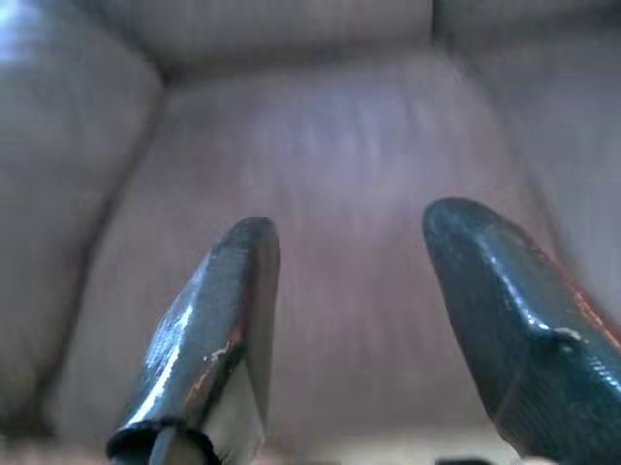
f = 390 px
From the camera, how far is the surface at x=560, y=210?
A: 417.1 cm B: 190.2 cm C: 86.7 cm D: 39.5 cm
D
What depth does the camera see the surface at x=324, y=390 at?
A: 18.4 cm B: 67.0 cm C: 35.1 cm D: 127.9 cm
C
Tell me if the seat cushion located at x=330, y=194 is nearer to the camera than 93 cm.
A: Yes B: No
A
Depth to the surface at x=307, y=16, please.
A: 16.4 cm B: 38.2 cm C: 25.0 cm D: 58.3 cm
D
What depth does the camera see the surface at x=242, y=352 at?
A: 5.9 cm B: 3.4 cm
A
